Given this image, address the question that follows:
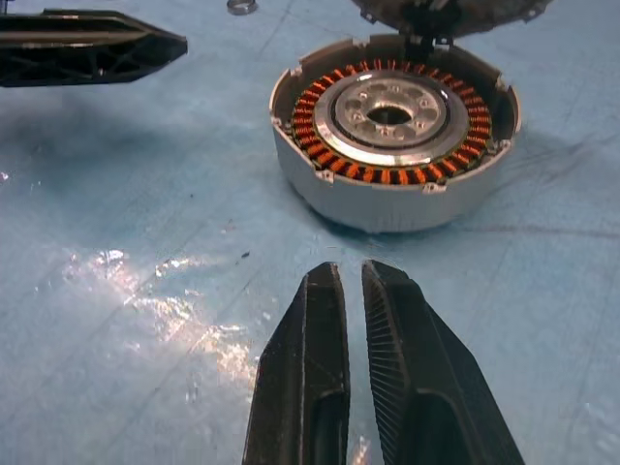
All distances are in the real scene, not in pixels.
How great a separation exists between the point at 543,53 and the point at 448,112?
0.392 ft

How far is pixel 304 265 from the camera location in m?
0.149

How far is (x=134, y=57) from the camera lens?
6.27 inches

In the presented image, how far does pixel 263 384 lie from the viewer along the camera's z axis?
0.065 m

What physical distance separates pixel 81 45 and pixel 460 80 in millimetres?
157

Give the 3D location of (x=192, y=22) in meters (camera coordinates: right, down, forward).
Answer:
(-0.078, -0.146, 0.261)

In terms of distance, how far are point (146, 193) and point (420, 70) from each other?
139mm

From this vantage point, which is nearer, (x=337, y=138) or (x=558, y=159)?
(x=337, y=138)

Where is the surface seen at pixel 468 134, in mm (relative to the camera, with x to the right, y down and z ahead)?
(65, -40, 152)

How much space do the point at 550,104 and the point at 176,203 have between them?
19.5 centimetres

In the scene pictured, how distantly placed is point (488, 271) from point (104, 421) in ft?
0.469

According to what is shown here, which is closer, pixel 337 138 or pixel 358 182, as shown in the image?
pixel 358 182

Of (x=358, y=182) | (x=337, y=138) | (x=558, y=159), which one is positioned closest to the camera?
(x=358, y=182)

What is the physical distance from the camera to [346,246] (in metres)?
0.153

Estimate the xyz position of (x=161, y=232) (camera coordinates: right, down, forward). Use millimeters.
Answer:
(-61, 0, 161)

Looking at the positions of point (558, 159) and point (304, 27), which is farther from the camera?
point (304, 27)

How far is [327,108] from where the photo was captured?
162 millimetres

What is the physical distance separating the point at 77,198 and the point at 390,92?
5.89 inches

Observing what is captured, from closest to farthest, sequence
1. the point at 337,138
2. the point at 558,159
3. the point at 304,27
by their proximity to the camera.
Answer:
1. the point at 337,138
2. the point at 558,159
3. the point at 304,27

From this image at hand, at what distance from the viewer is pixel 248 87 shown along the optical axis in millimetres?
216

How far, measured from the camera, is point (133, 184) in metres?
0.177

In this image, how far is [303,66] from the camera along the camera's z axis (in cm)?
17.3

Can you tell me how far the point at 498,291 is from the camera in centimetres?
13.9
